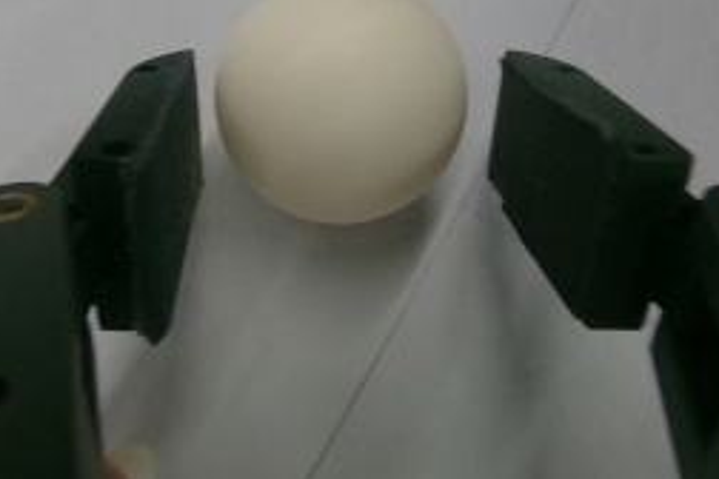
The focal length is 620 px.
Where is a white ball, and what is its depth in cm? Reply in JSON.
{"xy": [340, 78], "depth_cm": 8.3}
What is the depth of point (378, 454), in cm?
9.7
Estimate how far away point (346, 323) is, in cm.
10.5
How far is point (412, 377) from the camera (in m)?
0.103
